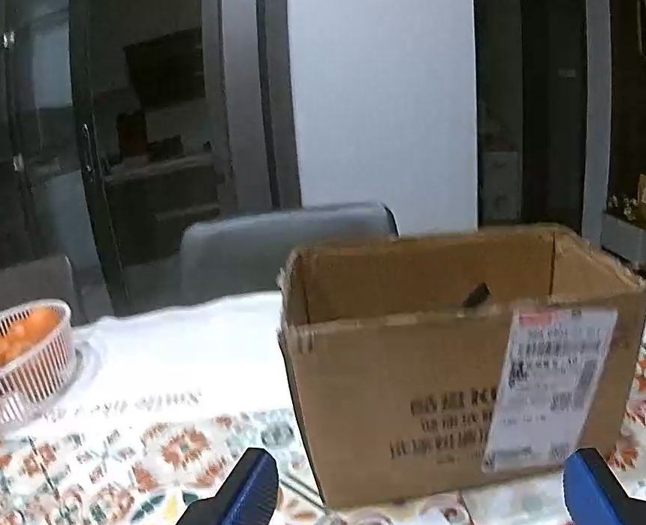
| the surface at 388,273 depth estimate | 15.2 in |
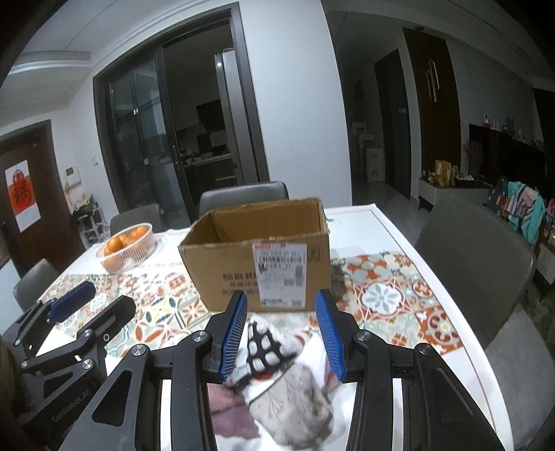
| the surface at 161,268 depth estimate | 21.9 in |
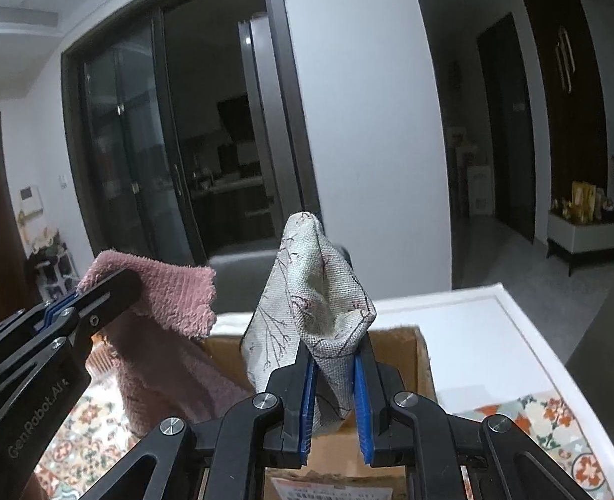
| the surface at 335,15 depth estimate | 41.6 in |
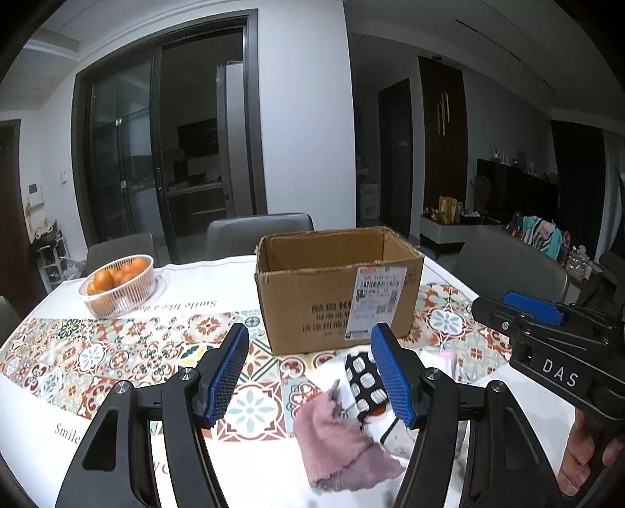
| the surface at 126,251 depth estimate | 27.4 in |
